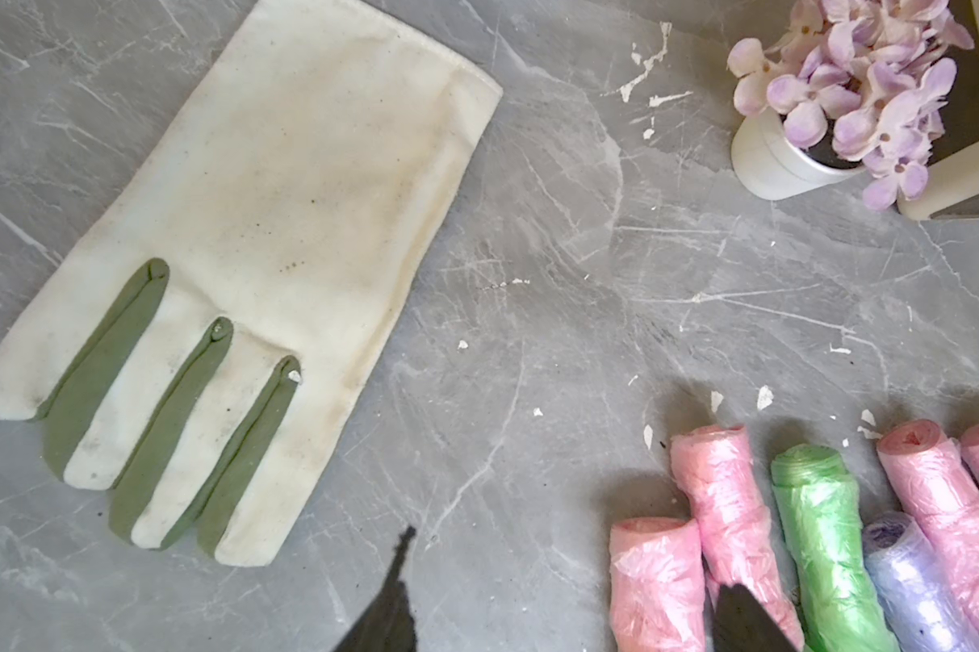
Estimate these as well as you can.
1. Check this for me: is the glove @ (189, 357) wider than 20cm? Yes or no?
no
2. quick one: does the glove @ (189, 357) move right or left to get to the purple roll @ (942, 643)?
right
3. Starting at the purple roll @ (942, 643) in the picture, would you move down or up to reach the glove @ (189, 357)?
up
